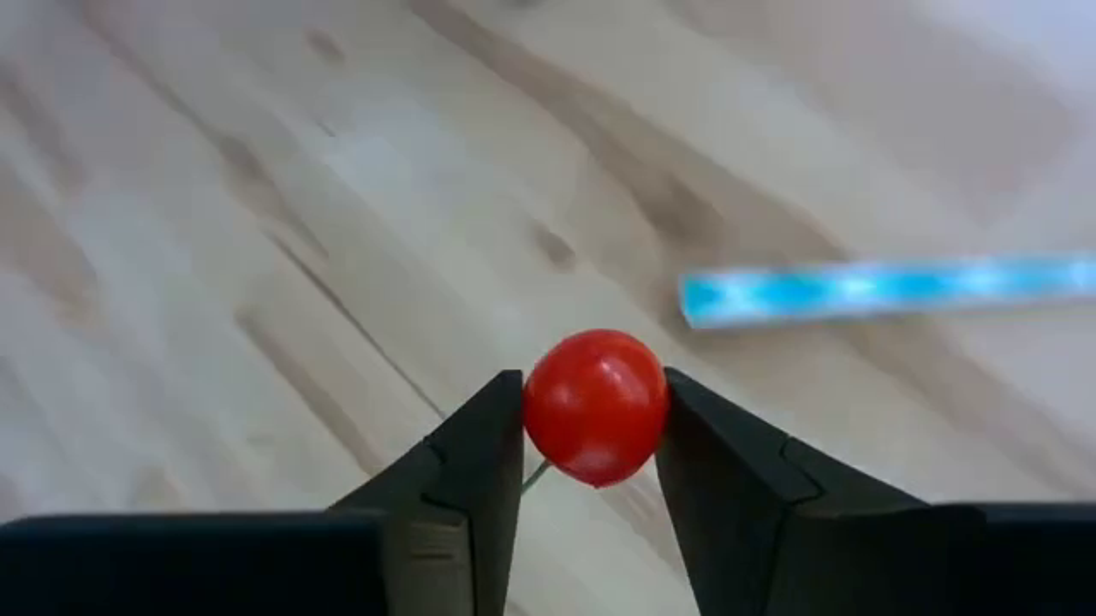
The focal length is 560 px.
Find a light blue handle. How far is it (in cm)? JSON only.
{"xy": [891, 286], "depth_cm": 17.1}
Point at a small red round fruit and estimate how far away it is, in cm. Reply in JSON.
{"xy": [596, 408], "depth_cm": 8.6}
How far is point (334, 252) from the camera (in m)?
0.245
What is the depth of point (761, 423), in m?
0.080
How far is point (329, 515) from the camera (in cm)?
3.6
